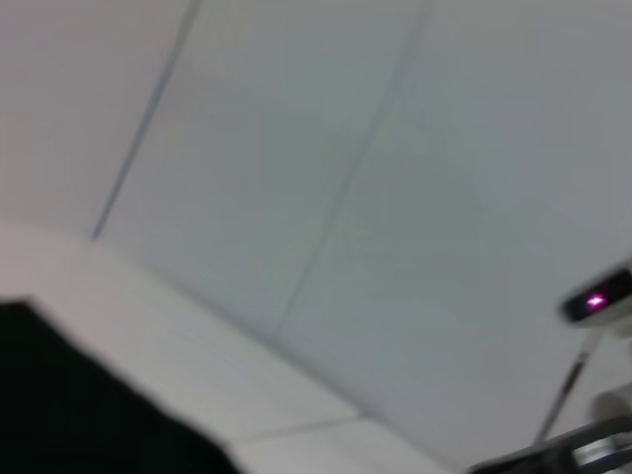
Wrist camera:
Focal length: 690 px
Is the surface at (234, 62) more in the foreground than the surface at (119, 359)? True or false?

False

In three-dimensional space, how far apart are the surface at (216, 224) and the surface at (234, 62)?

0.251 m

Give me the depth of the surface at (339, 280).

0.954 m

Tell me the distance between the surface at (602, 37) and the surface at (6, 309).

0.734 m

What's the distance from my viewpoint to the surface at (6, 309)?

0.642 m

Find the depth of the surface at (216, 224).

1.050 m

